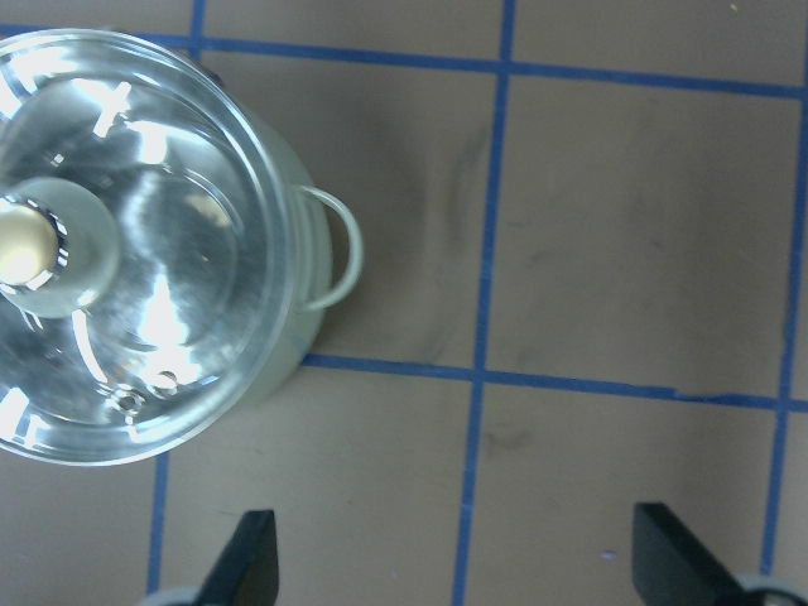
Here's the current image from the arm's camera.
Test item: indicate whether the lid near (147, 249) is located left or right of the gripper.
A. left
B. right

A

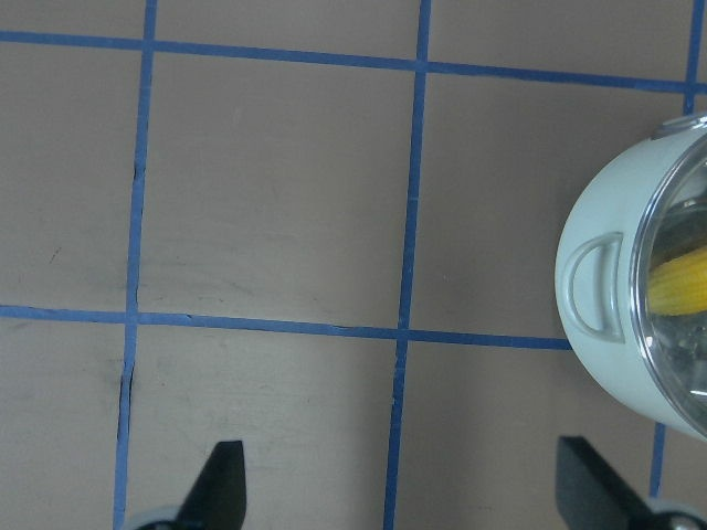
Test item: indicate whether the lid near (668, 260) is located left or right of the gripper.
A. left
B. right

B

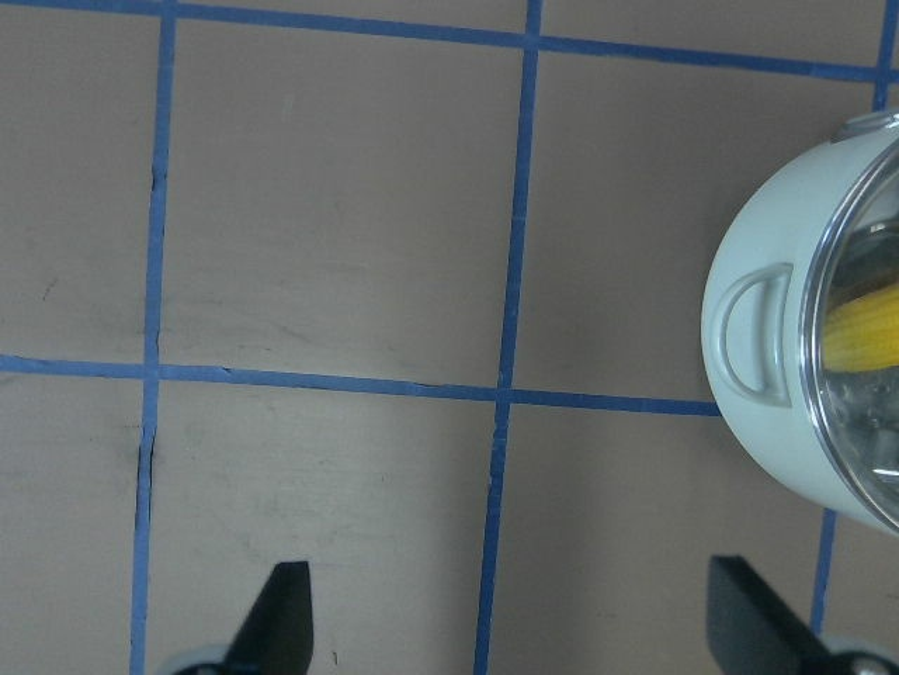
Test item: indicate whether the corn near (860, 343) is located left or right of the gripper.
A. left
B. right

B

